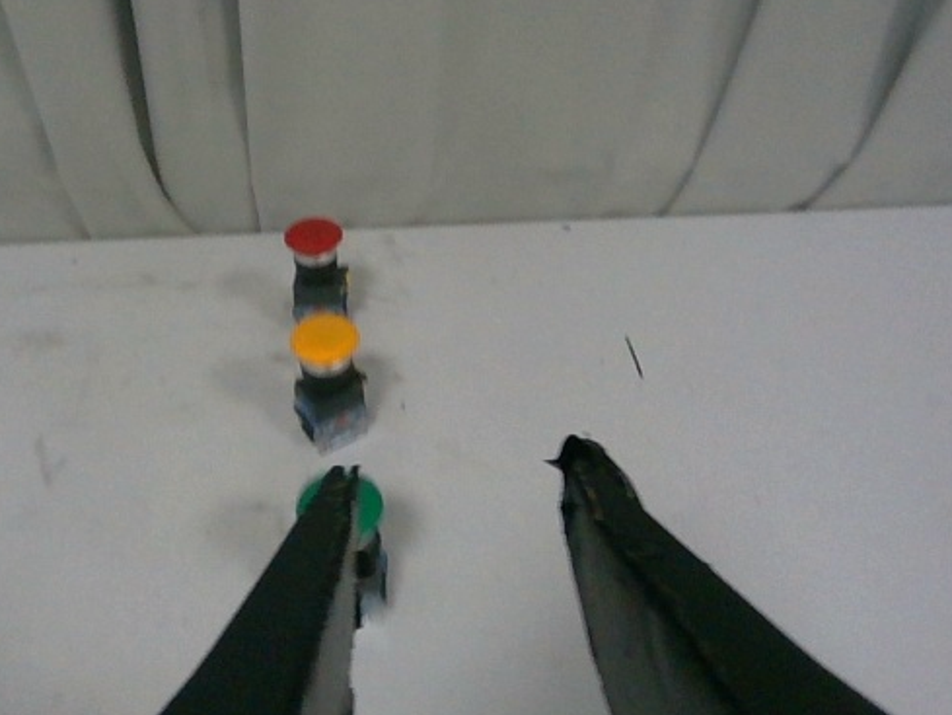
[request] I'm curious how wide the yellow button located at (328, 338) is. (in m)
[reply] ~0.036 m
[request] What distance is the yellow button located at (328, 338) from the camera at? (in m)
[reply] ~0.422 m
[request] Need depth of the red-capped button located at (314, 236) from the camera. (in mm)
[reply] ~500 mm
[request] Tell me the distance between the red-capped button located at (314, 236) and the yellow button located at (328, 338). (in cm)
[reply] ~10.0 cm
